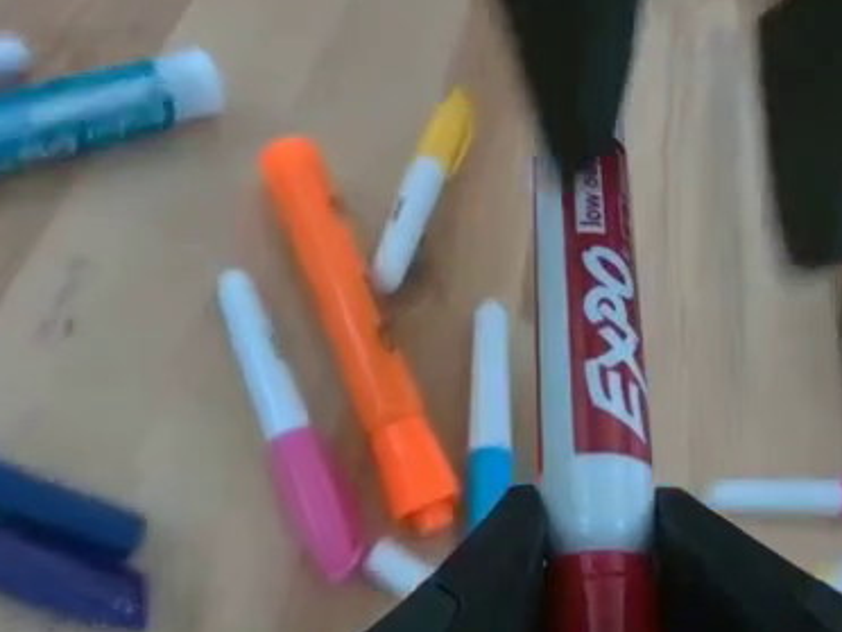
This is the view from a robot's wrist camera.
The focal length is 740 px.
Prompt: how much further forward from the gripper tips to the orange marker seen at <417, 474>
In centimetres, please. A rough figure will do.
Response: The orange marker seen at <417, 474> is 7 centimetres ahead.

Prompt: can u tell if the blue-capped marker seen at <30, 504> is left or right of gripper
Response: From what I can see, left.

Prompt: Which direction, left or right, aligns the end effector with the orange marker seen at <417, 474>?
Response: Left, judging by the image.

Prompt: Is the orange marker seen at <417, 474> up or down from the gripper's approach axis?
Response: In the gripper's own frame, pointing straight at the orange marker seen at <417, 474> requires the gripper to move down.

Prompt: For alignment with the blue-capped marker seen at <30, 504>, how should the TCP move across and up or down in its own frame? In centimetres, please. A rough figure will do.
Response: To center the blue-capped marker seen at <30, 504> on the tool axis, the gripper moves 12 centimetres left and 2 centimetres down.

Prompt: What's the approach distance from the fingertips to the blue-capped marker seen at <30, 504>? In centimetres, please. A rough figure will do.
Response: Around 4 centimetres forward.

